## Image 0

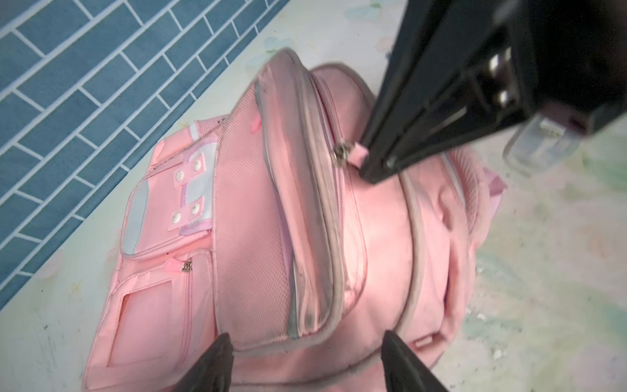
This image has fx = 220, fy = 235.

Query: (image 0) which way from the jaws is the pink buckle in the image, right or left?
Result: Left.
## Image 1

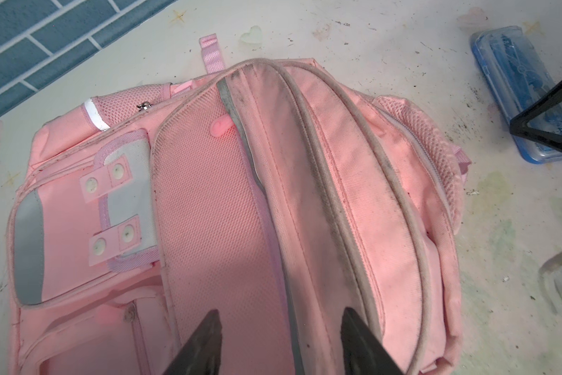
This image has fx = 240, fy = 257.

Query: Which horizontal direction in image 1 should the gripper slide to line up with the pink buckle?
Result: Left.
